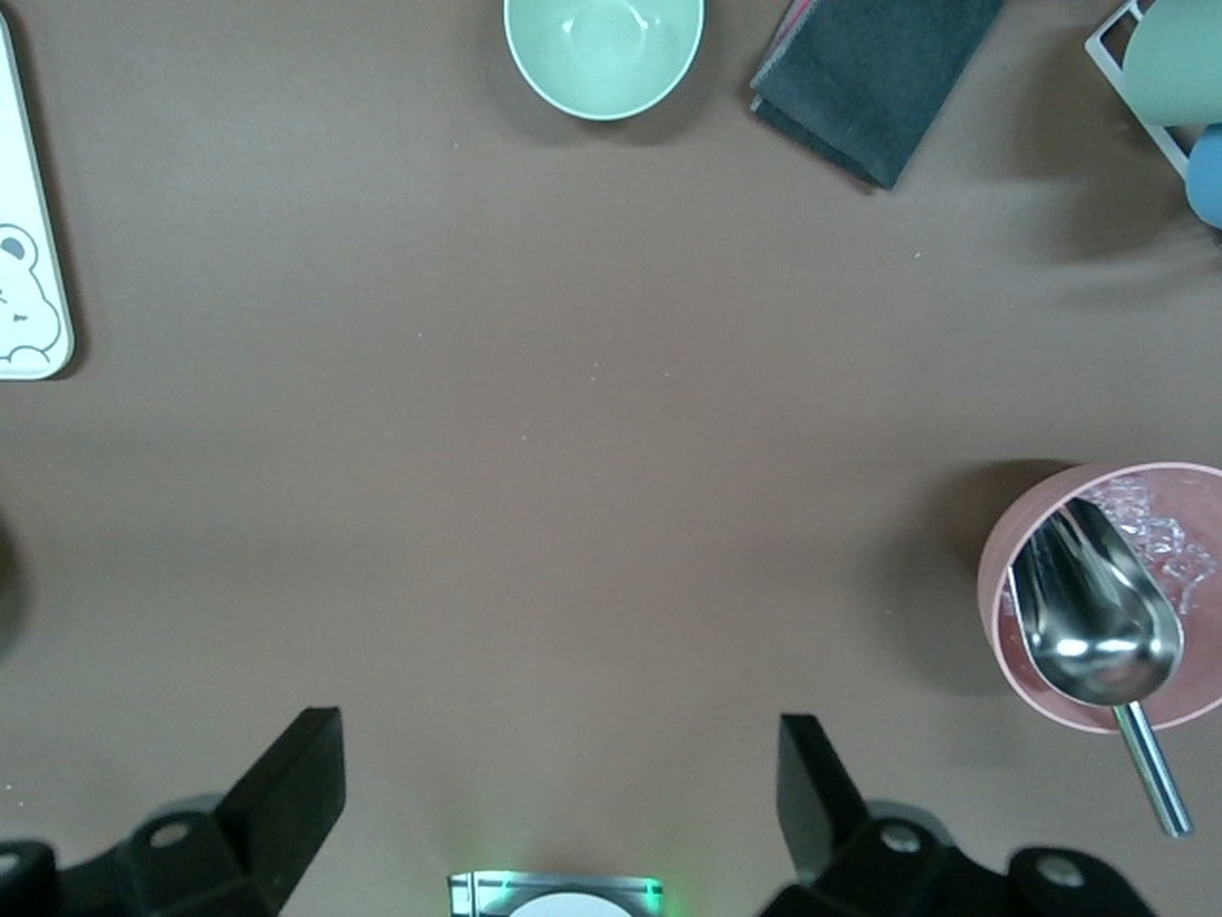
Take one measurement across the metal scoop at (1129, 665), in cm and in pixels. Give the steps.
Actual size ~ 8.1 cm
Opposite edges: (1082, 701), (1181, 627)
Apparent size = sqrt((1181 - 1082)**2 + (701 - 627)**2) = 124 px
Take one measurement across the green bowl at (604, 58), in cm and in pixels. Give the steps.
Actual size ~ 10.9 cm
Opposite edges: (516, 60), (692, 60)
Apparent size = 692 - 516 = 176 px
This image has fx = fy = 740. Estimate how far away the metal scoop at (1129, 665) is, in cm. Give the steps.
Depth = focal length * actual size / apparent size = 740 * 8.1 / 124 = 48.3 cm
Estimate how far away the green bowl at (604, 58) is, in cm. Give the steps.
Depth = focal length * actual size / apparent size = 740 * 10.9 / 176 = 45.8 cm
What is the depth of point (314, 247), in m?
0.532
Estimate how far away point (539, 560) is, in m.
0.589
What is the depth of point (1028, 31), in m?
0.482
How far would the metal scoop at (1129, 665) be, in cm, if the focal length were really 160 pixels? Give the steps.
Depth = focal length * actual size / apparent size = 160 * 8.1 / 124 = 10.5 cm
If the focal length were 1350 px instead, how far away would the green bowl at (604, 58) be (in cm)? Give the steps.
Depth = focal length * actual size / apparent size = 1350 * 10.9 / 176 = 83.6 cm
